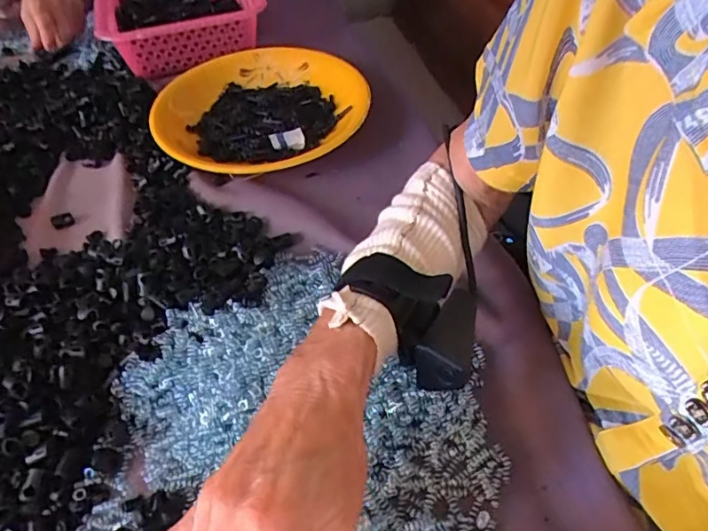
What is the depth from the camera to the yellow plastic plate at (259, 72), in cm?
59.5
